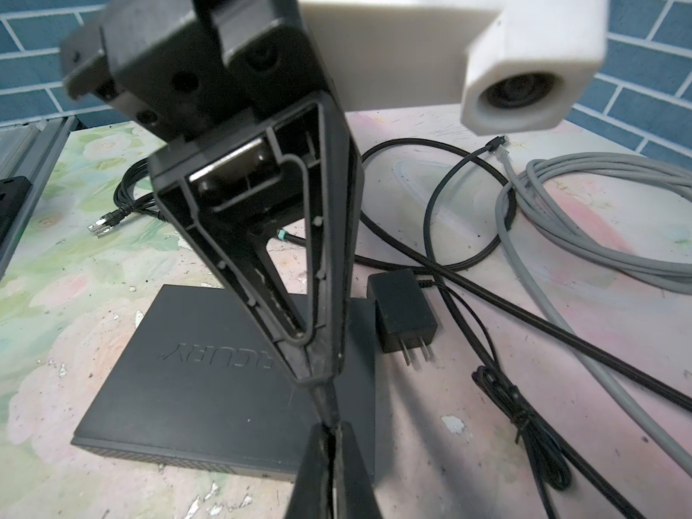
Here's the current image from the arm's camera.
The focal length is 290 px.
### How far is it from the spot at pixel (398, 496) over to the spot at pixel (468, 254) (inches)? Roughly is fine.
approx 7in

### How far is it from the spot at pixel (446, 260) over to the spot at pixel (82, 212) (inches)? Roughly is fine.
approx 15in

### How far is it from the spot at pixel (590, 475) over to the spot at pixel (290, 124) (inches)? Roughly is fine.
approx 8in

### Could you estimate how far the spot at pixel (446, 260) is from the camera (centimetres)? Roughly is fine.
I'd estimate 27cm.

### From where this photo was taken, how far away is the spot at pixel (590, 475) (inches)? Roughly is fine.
Estimated at 6in.

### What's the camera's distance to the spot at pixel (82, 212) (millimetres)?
That's 309mm.

